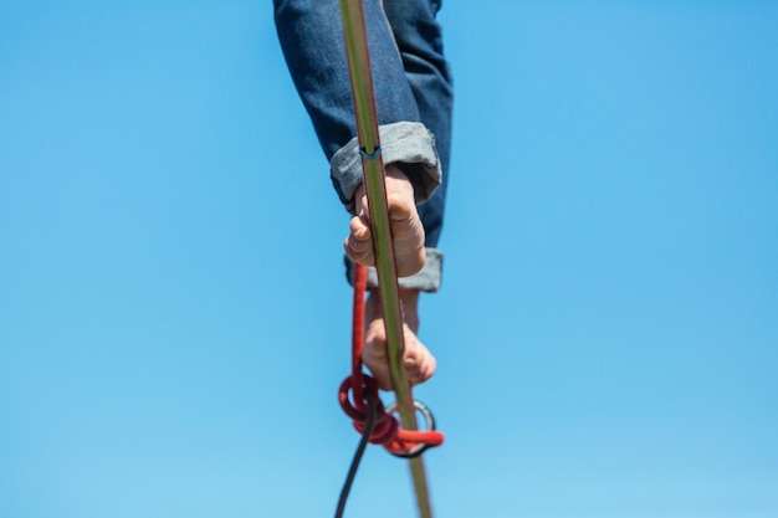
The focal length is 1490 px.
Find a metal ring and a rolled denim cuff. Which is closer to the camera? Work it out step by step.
Metal ring: at (429, 427), depth ≈ 268.3 cm
Rolled denim cuff: at (393, 152), depth ≈ 211.6 cm
Comparison: 211.6 < 268.3
Closer: rolled denim cuff
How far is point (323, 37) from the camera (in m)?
2.212
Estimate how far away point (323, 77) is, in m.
2.207
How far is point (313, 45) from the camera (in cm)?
221.8
